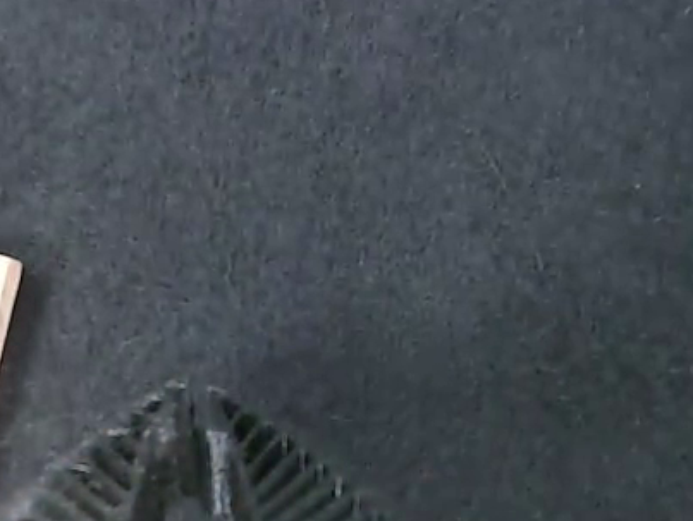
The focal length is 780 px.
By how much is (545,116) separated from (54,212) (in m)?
0.090

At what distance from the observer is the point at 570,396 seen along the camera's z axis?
5.89 inches

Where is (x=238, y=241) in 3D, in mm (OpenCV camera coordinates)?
(-19, -3, 139)

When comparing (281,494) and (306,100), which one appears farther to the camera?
(306,100)

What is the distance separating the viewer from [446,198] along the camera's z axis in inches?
5.75

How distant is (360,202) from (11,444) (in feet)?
0.250

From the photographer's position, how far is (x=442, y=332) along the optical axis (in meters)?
0.146

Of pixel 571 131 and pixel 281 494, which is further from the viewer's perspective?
pixel 571 131

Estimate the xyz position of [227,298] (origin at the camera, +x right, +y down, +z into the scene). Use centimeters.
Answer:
(-2.1, 0.7, 13.9)

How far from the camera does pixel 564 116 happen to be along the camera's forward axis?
15.0 cm

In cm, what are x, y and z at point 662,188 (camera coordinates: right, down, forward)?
(5.8, -1.3, 15.3)

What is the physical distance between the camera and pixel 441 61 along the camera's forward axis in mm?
146

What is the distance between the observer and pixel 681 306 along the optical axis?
0.153 m

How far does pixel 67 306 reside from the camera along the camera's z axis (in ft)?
0.441

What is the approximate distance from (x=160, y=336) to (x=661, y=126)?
9.9 cm

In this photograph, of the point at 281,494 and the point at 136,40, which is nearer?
the point at 281,494

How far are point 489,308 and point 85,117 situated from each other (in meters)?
0.080

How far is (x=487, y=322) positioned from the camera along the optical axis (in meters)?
0.147

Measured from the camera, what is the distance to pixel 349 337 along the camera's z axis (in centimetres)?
14.3

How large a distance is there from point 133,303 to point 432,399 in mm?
57
